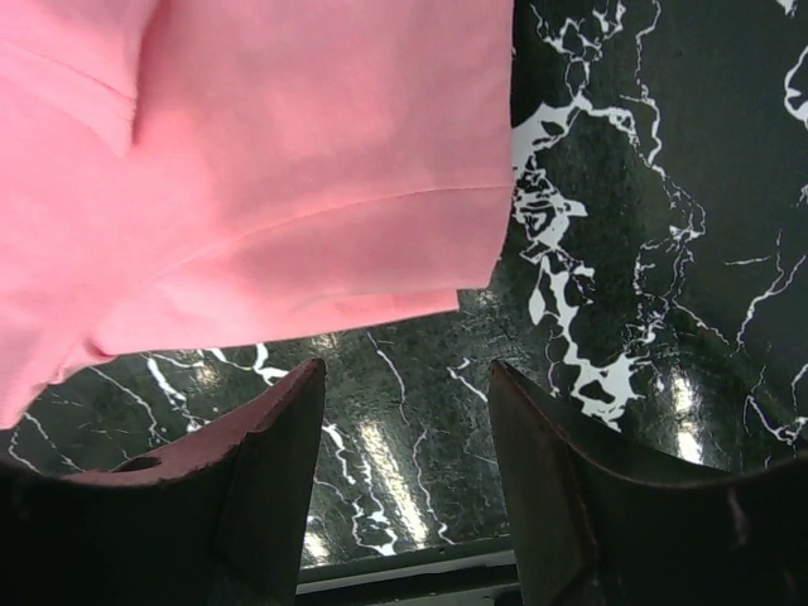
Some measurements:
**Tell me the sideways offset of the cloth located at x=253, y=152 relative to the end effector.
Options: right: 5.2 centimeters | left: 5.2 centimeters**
left: 5.2 centimeters

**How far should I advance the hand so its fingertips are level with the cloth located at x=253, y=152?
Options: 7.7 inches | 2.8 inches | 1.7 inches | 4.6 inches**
2.8 inches

